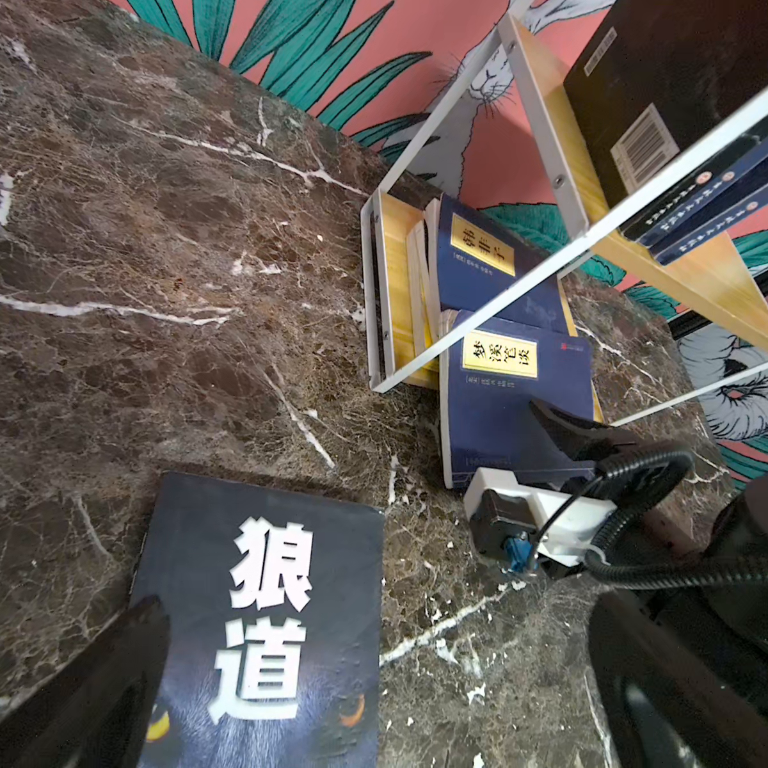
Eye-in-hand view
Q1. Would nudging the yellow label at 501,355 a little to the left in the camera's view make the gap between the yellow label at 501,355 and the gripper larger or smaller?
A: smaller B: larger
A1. A

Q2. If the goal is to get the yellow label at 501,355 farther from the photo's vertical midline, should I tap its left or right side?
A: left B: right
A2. A

